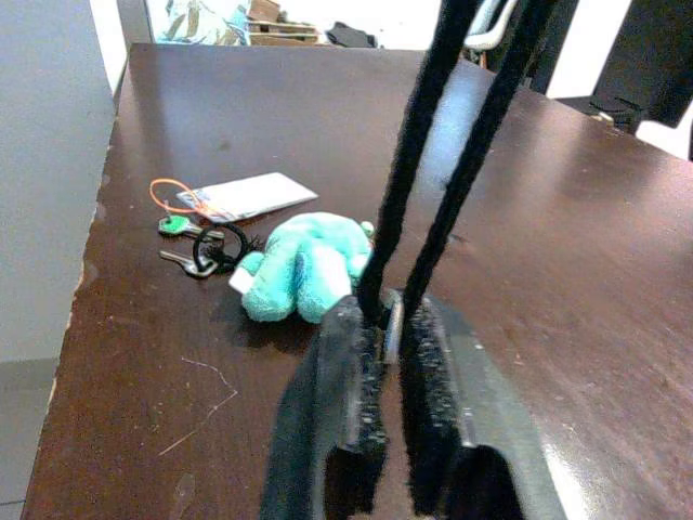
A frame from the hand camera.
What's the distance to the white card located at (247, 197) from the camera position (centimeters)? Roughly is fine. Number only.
37

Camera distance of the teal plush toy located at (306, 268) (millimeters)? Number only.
251

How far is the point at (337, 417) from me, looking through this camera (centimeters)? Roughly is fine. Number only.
7

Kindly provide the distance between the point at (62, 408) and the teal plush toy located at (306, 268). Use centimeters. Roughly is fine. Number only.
14

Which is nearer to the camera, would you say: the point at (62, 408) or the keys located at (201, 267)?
point at (62, 408)

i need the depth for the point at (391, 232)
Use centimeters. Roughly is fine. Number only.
8

